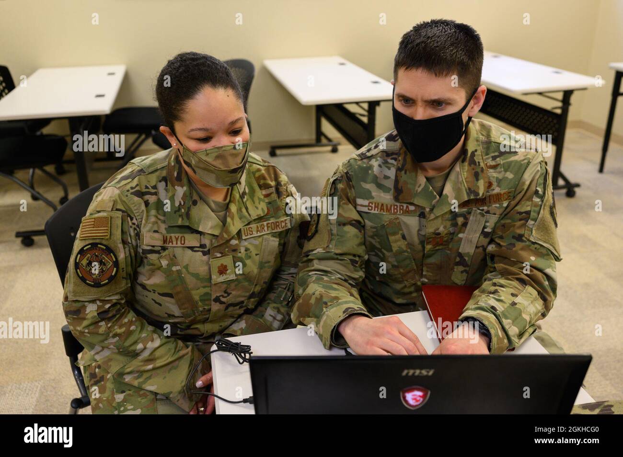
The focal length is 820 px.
Judging by the image, how wide do you think the black face mask at (430, 132) is? [feet] Return JSON.
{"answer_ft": 0.4}
Camera-to-black face mask at (430, 132) range? [feet] Return JSON.
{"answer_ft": 5.0}
